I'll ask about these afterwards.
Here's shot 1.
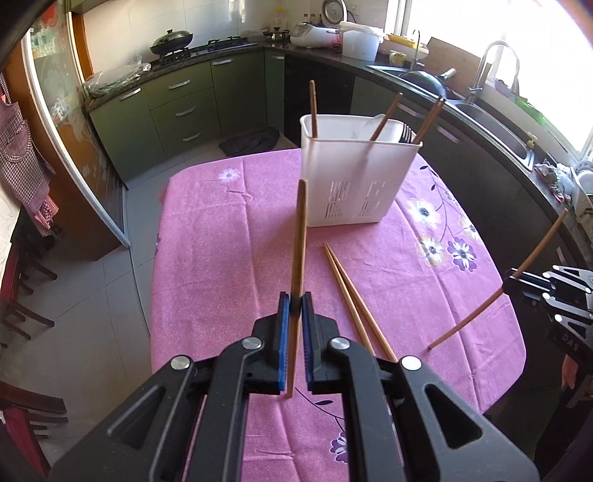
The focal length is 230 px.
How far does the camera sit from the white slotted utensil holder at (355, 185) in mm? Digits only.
276
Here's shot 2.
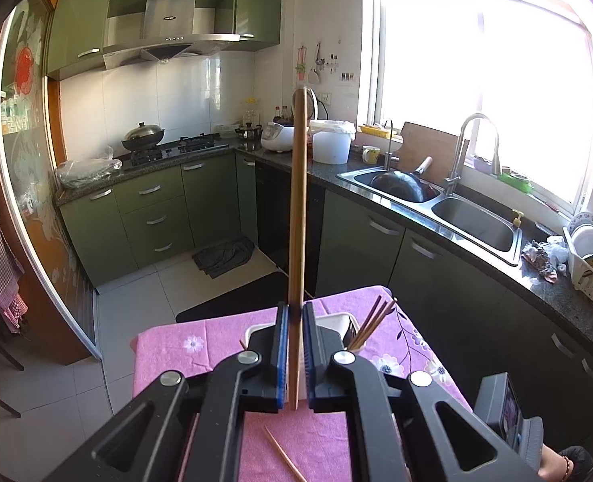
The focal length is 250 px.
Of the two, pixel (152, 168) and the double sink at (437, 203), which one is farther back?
pixel (152, 168)
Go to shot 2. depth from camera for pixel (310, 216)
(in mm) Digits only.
1200
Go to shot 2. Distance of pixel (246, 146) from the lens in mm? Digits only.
1615
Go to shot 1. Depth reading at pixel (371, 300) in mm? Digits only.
287
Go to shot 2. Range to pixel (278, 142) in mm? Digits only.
1361
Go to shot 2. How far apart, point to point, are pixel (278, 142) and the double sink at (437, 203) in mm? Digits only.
932
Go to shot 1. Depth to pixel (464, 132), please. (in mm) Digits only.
523
